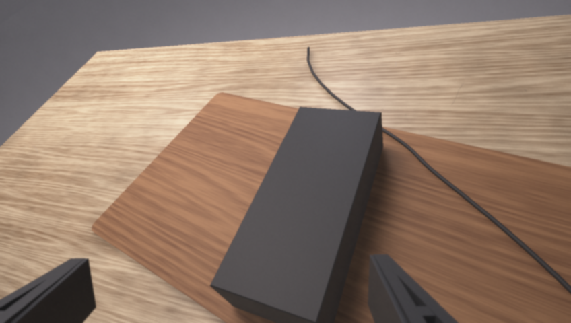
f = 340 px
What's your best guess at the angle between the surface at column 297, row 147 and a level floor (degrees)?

Roughly 0 degrees.

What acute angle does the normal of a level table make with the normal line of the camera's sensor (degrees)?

Roughly 43 degrees.

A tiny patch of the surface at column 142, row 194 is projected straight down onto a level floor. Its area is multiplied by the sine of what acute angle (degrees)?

Roughly 90 degrees.

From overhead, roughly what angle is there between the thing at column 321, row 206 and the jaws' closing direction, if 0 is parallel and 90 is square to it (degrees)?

Roughly 68 degrees.

